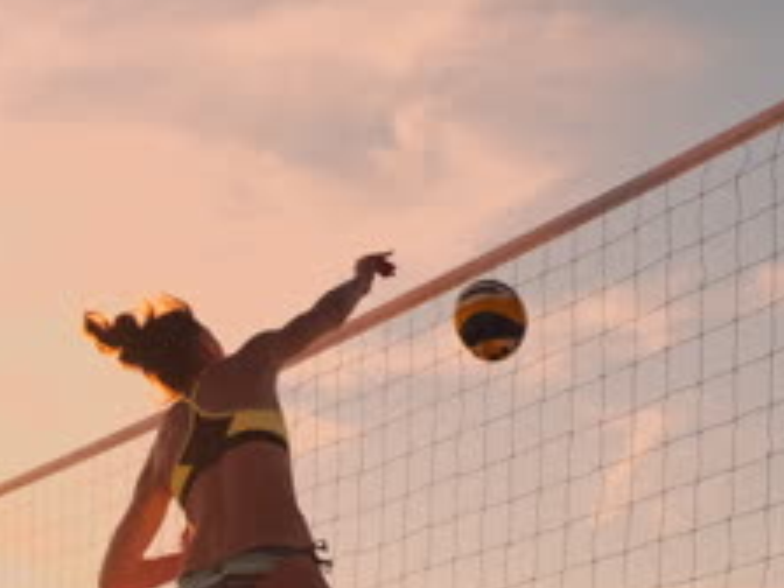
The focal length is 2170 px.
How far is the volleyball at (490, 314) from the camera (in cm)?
808.6
